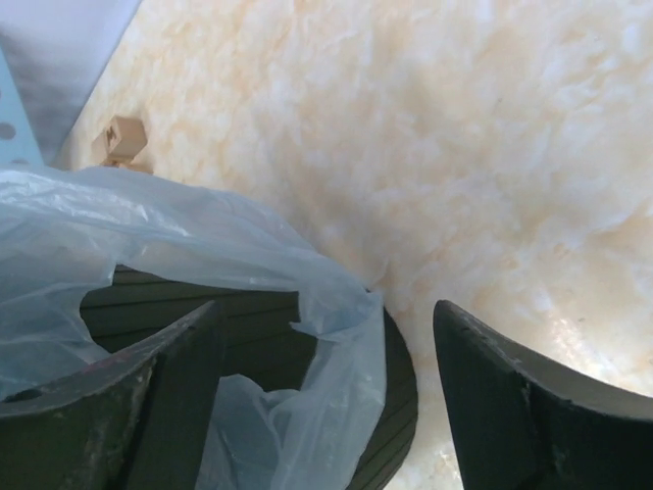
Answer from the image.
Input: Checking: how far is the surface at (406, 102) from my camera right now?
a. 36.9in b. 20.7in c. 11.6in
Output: c
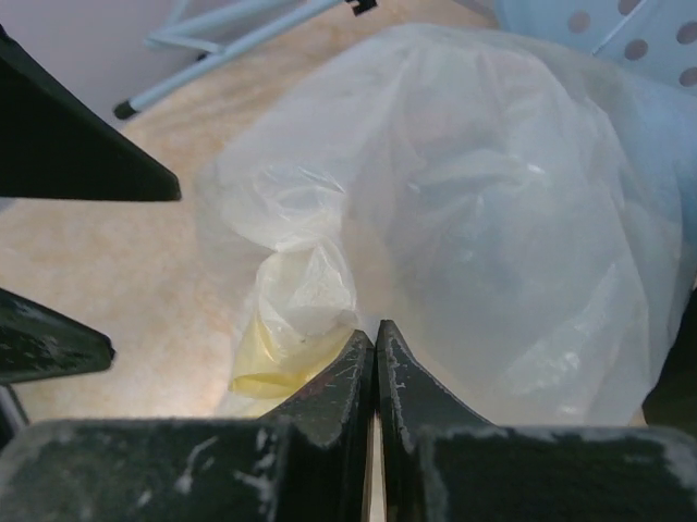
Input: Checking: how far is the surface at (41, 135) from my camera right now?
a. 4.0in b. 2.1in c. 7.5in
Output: c
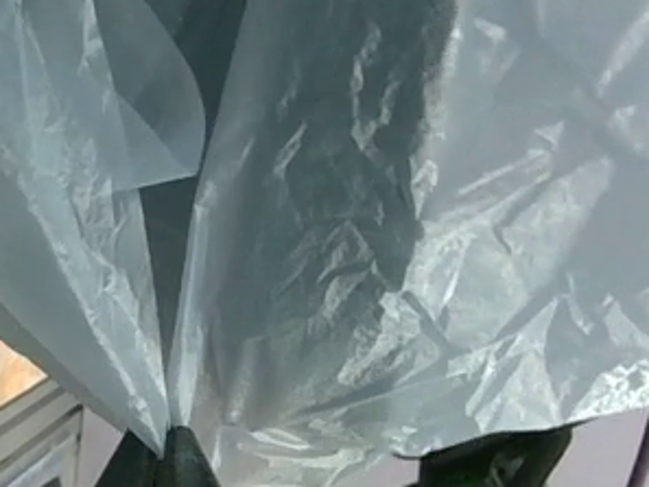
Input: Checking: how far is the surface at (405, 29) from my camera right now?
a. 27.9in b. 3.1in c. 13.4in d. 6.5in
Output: d
